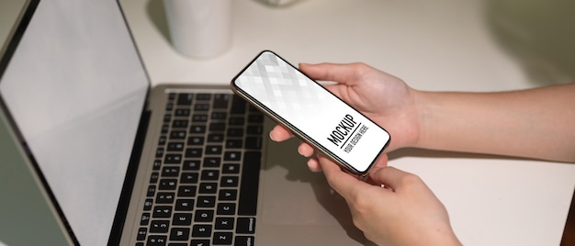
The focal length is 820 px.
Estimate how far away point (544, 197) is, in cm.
77.3
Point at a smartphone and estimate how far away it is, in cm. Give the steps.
Position in the image: (311, 113)
Endpoints: (245, 67), (377, 157)
Span in the image = √((377 - 245)² + (157 - 67)²) = 160 px
True span ≈ 14.7 cm
Depth = focal length · true span / span in the image = 820 · 14.7 / 160 = 75.3 cm
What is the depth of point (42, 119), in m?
0.635
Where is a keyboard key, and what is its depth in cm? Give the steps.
Position in the image: (249, 184)
Endpoints: (246, 214), (253, 151)
Span in the image = √((253 - 246)² + (214 - 151)²) = 63 px
True span ≈ 5.9 cm
Depth = focal length · true span / span in the image = 820 · 5.9 / 63 = 76.8 cm
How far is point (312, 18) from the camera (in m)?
0.951
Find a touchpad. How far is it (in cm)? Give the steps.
Position in the image: (298, 190)
Endpoints: (265, 159), (352, 224)
Span in the image = √((352 - 265)² + (224 - 159)²) = 109 px
True span ≈ 10.2 cm
Depth = focal length · true span / span in the image = 820 · 10.2 / 109 = 76.7 cm
